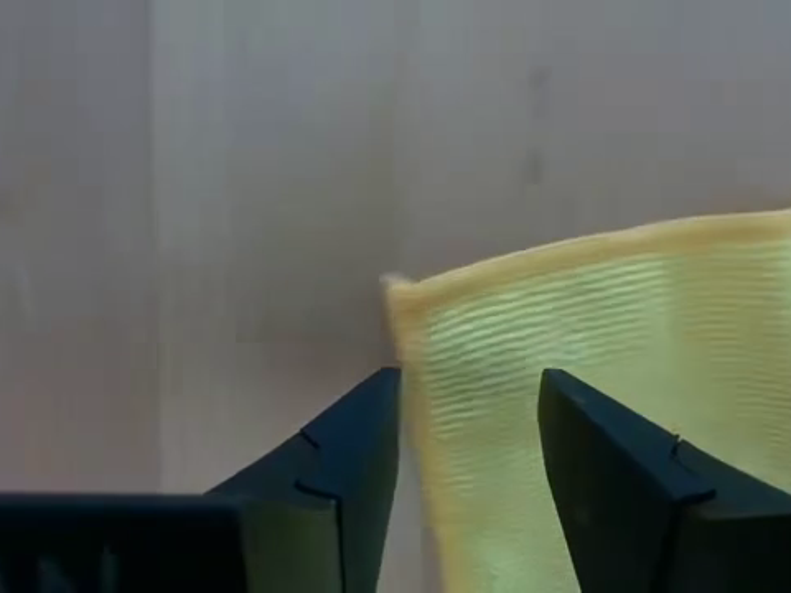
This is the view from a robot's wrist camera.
**alignment move for the yellow towel at x=636, y=345 in centimetres?**
I'd say 3.7 cm to the right and 0.5 cm up.

**How much reach is still needed along the approach axis to get level with the yellow towel at x=636, y=345 in centimetres?**
The yellow towel at x=636, y=345: 1.3 cm.

